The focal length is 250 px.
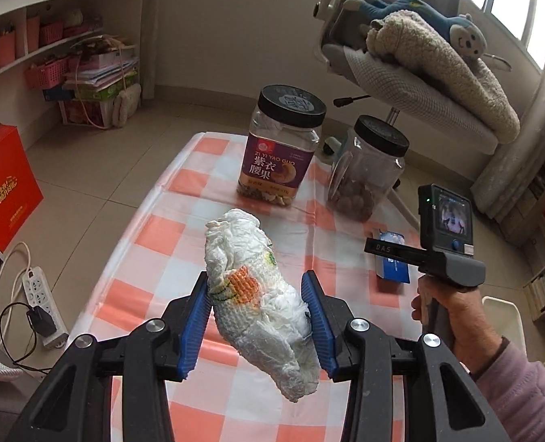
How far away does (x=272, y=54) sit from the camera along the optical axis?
0.95m

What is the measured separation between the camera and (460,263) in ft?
0.63

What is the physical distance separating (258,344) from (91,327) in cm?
23.7

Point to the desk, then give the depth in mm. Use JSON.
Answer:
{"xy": [165, 241], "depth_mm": 310}

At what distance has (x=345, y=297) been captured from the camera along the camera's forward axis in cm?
31.7

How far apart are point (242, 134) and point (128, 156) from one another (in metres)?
0.49

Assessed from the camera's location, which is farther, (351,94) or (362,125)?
(351,94)

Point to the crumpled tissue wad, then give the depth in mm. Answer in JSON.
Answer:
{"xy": [258, 297], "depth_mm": 99}

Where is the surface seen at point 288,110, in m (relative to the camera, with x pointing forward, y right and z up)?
(0.280, 0.020, 0.133)

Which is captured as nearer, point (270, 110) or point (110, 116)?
point (270, 110)

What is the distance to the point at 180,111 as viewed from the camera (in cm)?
107.6

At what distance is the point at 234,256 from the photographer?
11.0cm

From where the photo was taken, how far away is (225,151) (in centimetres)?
46.4

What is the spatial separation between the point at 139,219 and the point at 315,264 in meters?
0.26

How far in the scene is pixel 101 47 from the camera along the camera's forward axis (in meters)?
0.62

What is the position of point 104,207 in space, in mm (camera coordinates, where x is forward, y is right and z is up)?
(626, -505, 39)

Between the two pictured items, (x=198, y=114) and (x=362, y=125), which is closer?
(x=362, y=125)

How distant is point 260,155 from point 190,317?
0.28 meters

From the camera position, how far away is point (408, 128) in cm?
113.2
